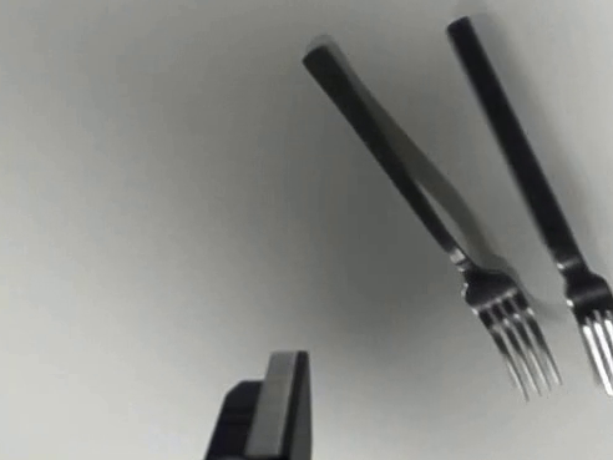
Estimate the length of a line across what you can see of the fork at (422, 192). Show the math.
Real size ≈ 20.7 cm
Opposite edges: (326, 45), (551, 388)
Apparent size = √((551 - 326)² + (388 - 45)²) = 410 px
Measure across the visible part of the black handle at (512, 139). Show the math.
Real size ≈ 12.8 cm
Opposite edges: (456, 22), (574, 269)
Apparent size = √((574 - 456)² + (269 - 22)²) = 274 px
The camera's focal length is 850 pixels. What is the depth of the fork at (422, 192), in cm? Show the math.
Depth = focal length · real size / apparent size = 850 · 20.7 / 410 = 42.9 cm
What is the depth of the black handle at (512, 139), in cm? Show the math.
Depth = focal length · real size / apparent size = 850 · 12.8 / 274 = 39.7 cm
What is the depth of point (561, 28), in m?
0.356
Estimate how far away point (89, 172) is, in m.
0.434
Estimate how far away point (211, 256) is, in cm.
44.5
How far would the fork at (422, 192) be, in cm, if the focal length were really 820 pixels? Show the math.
Depth = focal length · real size / apparent size = 820 · 20.7 / 410 = 41.4 cm
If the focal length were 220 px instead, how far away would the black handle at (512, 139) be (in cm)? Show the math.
Depth = focal length · real size / apparent size = 220 · 12.8 / 274 = 10.3 cm
